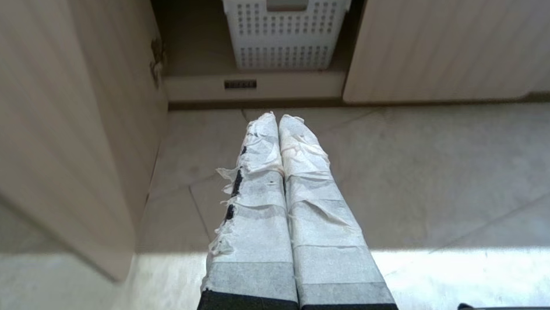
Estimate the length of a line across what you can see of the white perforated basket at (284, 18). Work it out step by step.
Physical size ≈ 24.3 cm
Opposite edges: (229, 29), (349, 6)
Apparent size = √((349 - 229)² + (29 - 6)²) = 122 px
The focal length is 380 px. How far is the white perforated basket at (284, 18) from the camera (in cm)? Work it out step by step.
Distance = focal length · physical size / apparent size = 380 · 24.3 / 122 = 75.7 cm
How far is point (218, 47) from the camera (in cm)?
93.0
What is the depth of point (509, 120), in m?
0.868
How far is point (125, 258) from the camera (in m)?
0.638
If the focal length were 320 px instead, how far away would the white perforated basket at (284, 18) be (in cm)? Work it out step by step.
Distance = focal length · physical size / apparent size = 320 · 24.3 / 122 = 63.7 cm
